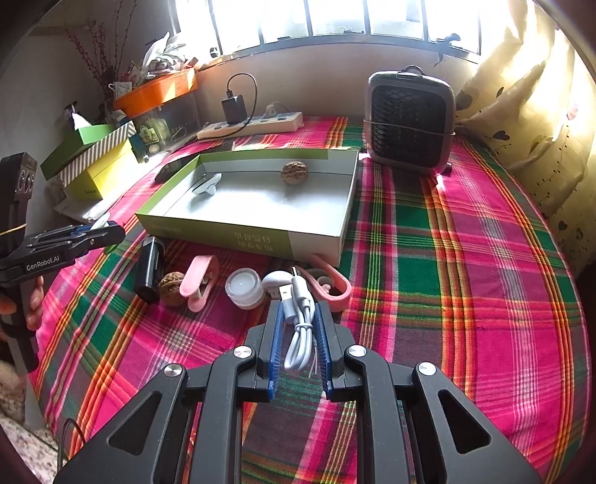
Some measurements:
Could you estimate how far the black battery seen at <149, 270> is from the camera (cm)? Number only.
17.8
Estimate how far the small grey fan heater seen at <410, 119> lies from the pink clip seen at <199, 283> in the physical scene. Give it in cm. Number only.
28.4
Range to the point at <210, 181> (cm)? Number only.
27.5
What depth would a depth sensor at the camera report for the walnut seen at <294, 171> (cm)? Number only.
25.5
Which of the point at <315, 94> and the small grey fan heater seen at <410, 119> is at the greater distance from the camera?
point at <315, 94>
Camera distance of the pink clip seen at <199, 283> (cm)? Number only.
16.3
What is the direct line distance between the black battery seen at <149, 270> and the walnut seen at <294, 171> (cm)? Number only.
18.7
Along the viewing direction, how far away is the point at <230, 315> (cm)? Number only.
16.7
